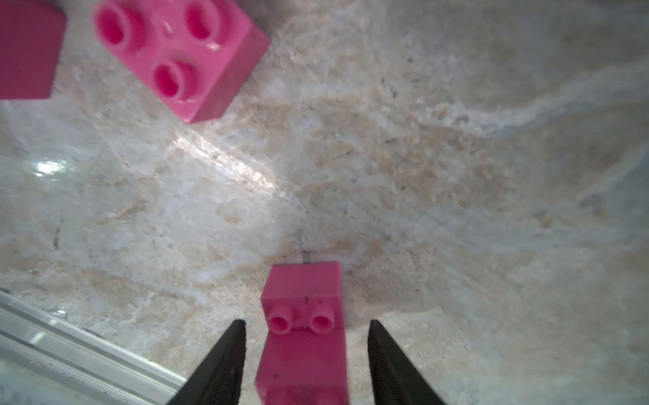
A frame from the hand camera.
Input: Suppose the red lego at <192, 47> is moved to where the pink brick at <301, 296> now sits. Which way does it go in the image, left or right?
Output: right
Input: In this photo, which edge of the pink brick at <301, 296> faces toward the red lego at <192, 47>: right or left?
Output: left
